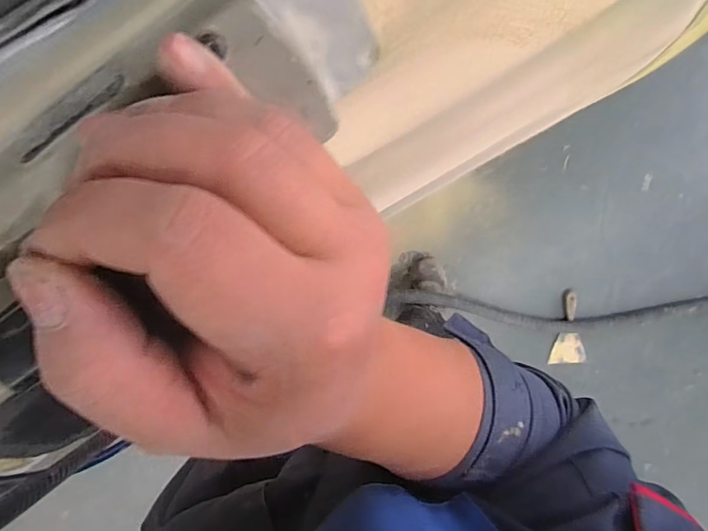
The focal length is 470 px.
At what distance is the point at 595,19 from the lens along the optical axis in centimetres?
25.7

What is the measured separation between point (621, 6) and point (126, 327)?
0.303m

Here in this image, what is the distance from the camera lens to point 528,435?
26.0 centimetres

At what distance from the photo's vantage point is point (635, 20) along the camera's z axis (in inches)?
11.09

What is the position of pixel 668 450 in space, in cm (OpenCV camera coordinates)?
(95.6, 56.3, 131.9)

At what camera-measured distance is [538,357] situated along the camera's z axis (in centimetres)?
126.1

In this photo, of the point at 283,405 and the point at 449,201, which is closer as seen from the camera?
the point at 283,405

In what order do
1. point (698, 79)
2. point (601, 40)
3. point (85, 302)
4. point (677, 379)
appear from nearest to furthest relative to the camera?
point (85, 302), point (601, 40), point (698, 79), point (677, 379)

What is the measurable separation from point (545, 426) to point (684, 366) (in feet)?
4.354

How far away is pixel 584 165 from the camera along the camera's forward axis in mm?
1242

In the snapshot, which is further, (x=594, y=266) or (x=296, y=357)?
(x=594, y=266)

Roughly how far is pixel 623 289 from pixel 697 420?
476 mm

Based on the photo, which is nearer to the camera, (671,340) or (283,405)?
(283,405)

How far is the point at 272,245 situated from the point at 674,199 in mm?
1456

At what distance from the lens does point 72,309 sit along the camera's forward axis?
10.6 cm

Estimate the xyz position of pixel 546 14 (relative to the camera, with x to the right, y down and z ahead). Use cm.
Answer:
(10.1, -13.1, 23.8)

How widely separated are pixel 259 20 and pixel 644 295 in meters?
1.412

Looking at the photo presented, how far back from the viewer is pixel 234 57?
0.143m

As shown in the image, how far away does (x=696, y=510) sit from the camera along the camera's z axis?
1362 millimetres

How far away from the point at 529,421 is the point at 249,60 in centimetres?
23.5

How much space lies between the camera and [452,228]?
126.1 centimetres

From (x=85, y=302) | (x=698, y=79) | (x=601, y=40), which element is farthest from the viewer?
(x=698, y=79)

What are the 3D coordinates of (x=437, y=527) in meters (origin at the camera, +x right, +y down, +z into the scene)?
(0.041, 0.128, 0.222)
